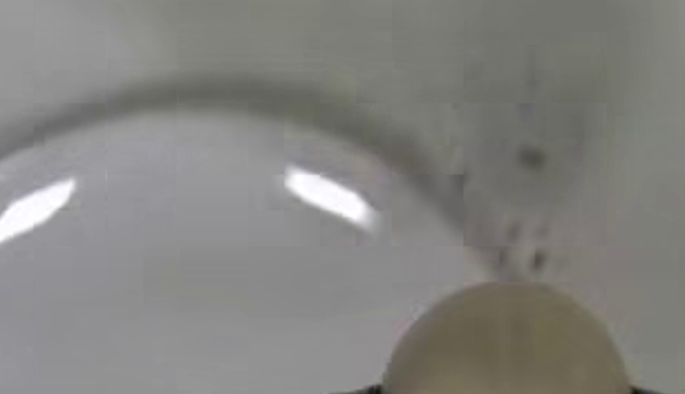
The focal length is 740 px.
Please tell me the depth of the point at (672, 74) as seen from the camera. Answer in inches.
16.1
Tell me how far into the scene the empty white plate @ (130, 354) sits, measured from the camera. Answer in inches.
14.6
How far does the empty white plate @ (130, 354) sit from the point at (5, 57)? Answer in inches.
6.2
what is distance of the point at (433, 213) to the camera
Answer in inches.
15.2
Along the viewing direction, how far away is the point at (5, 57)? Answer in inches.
15.4
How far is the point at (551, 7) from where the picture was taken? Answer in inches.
16.1
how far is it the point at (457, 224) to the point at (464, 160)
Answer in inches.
1.4
